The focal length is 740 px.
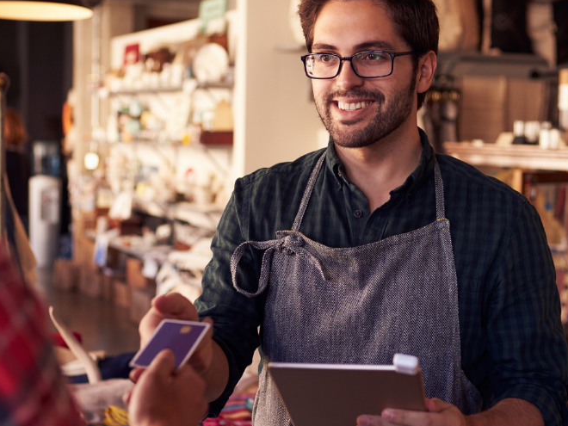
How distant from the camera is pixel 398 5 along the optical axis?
1.73 meters

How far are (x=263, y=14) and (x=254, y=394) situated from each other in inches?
124

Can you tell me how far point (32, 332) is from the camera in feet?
1.75

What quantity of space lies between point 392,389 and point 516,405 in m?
0.38

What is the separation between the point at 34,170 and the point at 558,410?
10779 millimetres

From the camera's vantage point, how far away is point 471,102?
17.2 feet

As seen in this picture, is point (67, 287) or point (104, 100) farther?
point (104, 100)

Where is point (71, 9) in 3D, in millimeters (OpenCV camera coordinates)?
(-1346, -1290, 4728)

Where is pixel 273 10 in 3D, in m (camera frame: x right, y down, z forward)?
(-0.08, -1.44, 5.28)

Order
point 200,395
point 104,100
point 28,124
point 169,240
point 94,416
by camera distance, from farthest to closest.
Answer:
1. point 28,124
2. point 104,100
3. point 169,240
4. point 94,416
5. point 200,395

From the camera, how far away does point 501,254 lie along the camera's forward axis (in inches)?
62.5

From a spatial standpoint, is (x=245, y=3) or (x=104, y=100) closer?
(x=245, y=3)

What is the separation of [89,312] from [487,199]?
5.77 meters

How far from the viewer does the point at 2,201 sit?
2.81 m

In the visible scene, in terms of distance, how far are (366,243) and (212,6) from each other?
4.89 m

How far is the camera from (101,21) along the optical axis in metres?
9.60

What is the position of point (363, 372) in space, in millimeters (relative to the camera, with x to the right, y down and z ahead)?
(128, 255, 1182)

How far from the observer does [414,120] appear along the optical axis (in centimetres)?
180

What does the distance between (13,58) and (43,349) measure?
11.7m

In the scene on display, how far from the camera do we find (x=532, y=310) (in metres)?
1.54

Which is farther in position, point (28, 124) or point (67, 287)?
point (28, 124)

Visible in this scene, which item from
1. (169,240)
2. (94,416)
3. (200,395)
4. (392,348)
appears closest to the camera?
(200,395)

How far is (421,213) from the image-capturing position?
170cm
